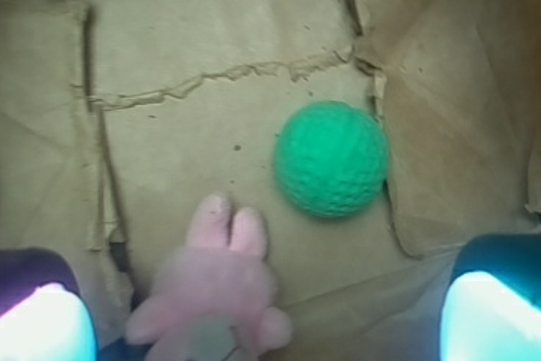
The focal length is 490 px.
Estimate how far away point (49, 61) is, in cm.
18.0
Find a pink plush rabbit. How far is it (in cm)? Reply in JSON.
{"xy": [204, 341], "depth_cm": 13.6}
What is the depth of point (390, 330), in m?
0.178
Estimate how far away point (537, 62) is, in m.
0.185
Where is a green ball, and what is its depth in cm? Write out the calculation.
Location: (328, 160)
Endpoints: (331, 101), (331, 218)
Size in pixels = 218 − 101 = 117 px
True size ≈ 3.9 cm
Depth = focal length × true size / size in pixels = 490 × 3.9 / 117 = 16.3 cm
